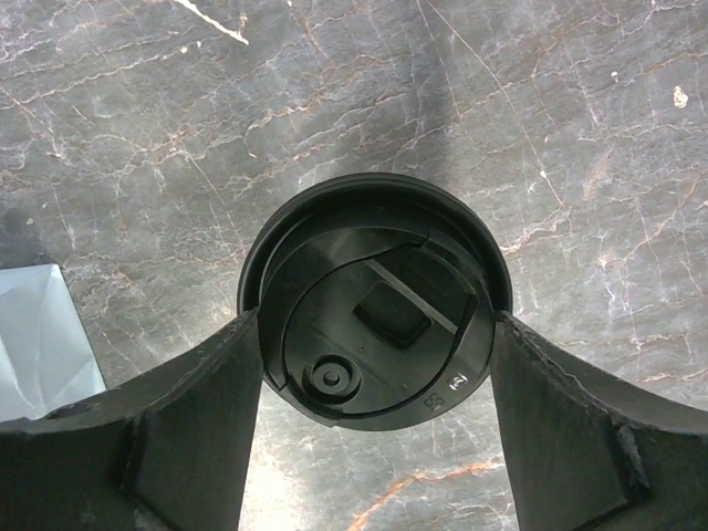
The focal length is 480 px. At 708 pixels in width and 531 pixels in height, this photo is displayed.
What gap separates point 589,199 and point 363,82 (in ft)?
0.410

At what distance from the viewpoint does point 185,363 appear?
0.332ft

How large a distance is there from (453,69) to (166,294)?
7.10 inches

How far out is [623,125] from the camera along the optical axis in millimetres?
219

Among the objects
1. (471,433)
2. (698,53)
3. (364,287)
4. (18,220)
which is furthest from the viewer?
(471,433)

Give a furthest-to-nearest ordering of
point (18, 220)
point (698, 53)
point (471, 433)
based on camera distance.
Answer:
point (471, 433) > point (18, 220) > point (698, 53)

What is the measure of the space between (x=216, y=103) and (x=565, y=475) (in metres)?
0.202

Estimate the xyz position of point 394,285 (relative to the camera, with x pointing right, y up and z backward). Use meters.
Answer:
(0.012, -0.006, -0.136)

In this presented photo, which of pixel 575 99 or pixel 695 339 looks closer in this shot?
pixel 575 99

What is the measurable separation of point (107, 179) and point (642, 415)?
0.781 ft

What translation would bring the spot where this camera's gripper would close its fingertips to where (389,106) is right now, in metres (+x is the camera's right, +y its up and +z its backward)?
(0.009, 0.090, -0.070)

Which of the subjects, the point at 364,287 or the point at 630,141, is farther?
the point at 630,141

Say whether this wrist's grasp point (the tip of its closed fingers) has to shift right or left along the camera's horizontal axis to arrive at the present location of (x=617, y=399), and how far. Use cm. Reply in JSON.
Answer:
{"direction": "right", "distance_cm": 3.7}

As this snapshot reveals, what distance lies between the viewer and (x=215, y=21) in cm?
20.8

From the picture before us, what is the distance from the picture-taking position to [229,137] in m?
0.225

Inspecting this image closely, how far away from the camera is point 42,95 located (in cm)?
22.0

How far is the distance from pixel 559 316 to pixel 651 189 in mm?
80

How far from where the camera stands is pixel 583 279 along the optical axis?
24.8 centimetres

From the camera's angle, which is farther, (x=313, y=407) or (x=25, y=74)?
(x=25, y=74)

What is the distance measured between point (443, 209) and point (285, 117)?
11.2 cm

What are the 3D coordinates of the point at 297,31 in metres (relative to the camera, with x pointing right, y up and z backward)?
(-0.024, 0.102, -0.209)

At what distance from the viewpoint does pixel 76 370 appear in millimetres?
252

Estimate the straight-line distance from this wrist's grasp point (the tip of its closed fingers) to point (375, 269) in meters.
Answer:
0.022

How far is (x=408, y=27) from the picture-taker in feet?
0.679

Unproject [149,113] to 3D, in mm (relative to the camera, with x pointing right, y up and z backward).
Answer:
(-92, 69, -222)

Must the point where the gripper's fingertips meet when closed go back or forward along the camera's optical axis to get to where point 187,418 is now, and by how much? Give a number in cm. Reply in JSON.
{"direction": "back", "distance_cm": 6.1}

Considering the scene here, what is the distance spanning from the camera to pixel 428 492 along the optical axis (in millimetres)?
300
